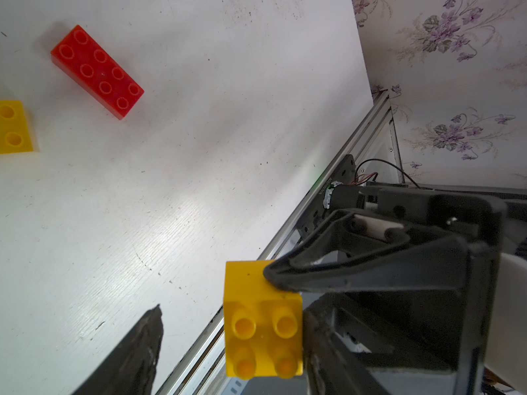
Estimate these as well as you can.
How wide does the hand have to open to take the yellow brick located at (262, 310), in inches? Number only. 1.3
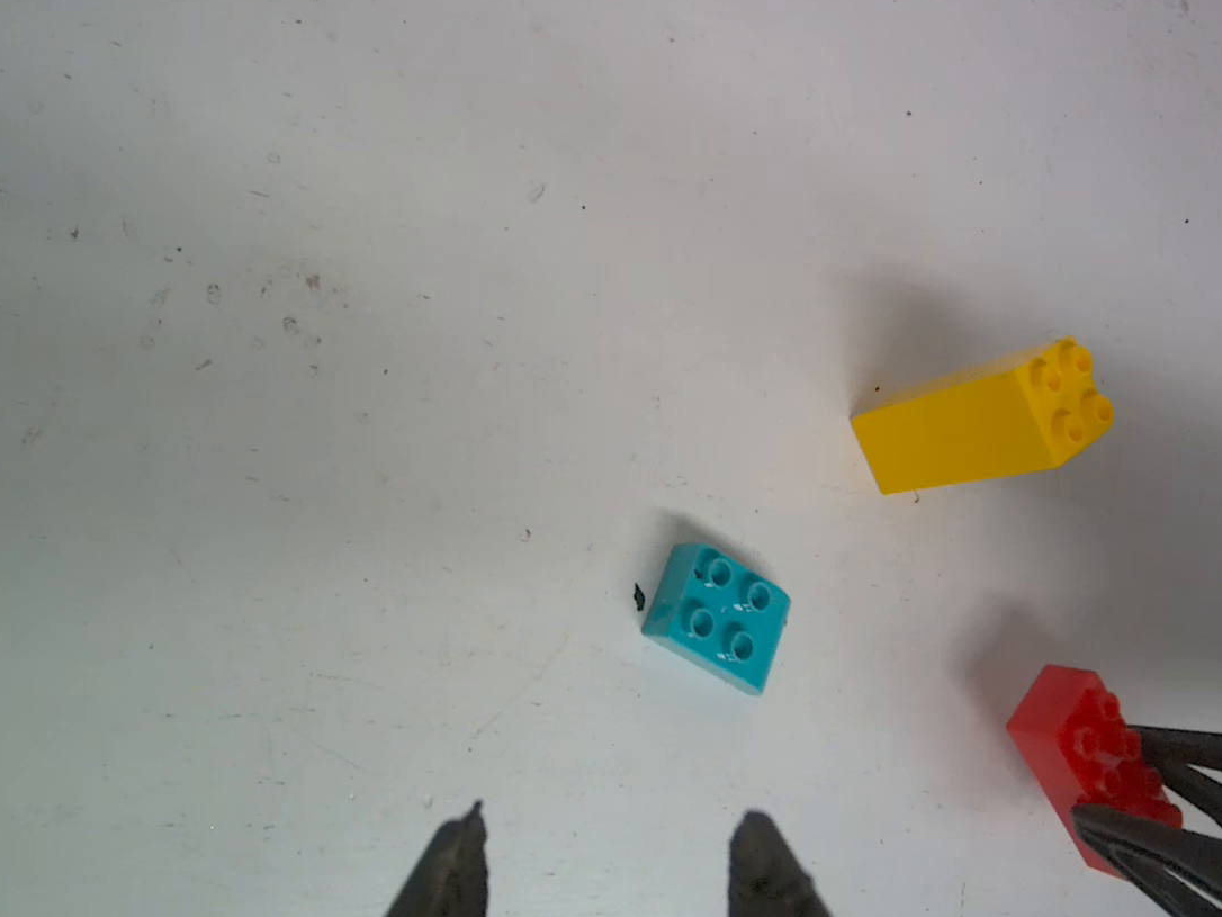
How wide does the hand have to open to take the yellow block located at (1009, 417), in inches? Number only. 1.4
